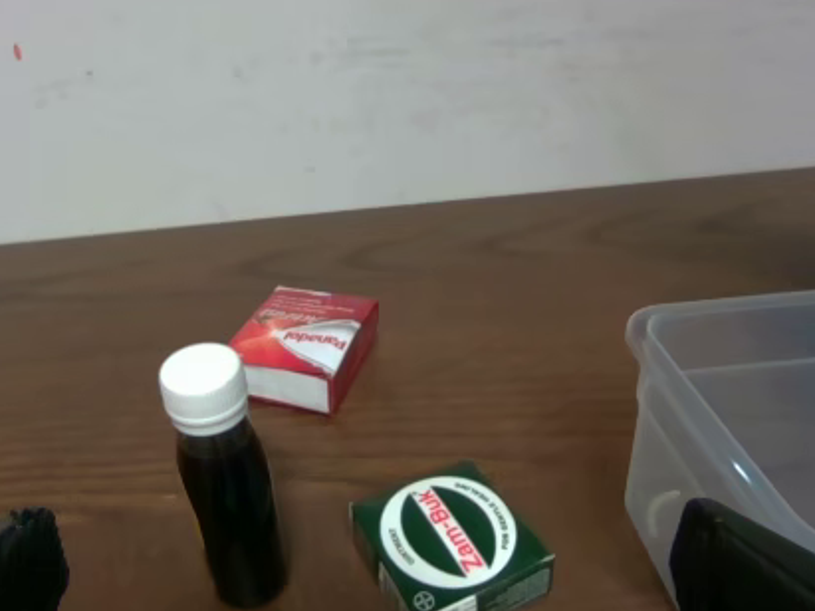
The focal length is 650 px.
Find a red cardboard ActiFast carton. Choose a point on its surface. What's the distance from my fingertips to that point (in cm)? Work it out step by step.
Where the fingertips would meet: at (347, 536), depth ~ 9.5 cm
Red cardboard ActiFast carton: at (300, 344), depth ~ 37.2 cm
Forward = object depth - fingertip depth = 37.2 - 9.5 = 27.7 cm
Right of the fingertips ~ -3.0 cm
Down from the fingertips ~ -1.3 cm
Total distance = sqrt(forward**2 + right**2 + down**2) = sqrt(27.7**2 + (-3.0)**2 + (-1.3)**2) = 27.9 cm
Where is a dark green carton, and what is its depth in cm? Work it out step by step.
Pixel: (459, 562)
Opposite edges: (378, 585), (514, 515)
Apparent size = sqrt((514 - 378)**2 + (585 - 515)**2) = 153 px
Actual size ~ 6.2 cm
Distance = focal length * actual size / apparent size = 650 * 6.2 / 153 = 26.3 cm
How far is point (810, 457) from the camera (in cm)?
30.0
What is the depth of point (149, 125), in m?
0.560
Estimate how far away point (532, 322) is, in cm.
43.8
